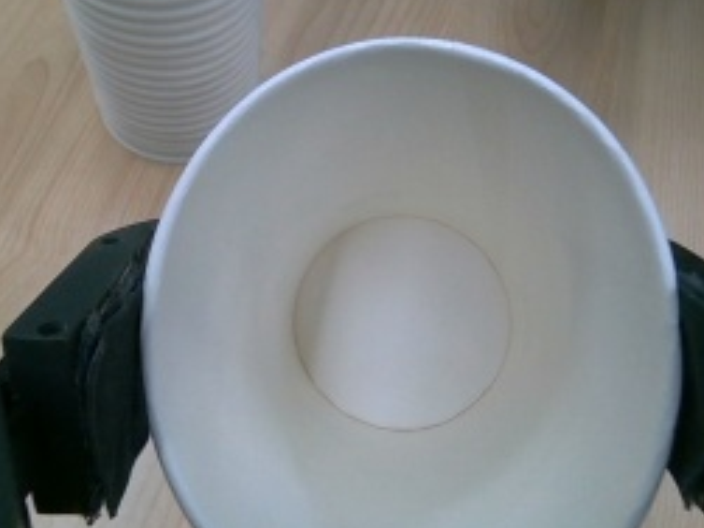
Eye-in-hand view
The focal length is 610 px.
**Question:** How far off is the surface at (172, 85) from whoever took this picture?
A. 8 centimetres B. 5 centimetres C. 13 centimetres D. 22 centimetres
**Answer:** D

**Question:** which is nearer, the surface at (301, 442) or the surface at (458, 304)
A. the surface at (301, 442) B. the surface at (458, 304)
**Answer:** A

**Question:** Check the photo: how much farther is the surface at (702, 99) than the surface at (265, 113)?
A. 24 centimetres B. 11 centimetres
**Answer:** A

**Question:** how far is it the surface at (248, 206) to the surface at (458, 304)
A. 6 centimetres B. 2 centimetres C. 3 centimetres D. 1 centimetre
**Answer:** A

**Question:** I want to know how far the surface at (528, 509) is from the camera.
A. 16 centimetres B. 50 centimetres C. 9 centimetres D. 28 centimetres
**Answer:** C

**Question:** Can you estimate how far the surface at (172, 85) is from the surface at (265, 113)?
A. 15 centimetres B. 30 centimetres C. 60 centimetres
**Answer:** A

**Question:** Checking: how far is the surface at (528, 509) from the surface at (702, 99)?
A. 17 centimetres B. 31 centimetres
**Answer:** B

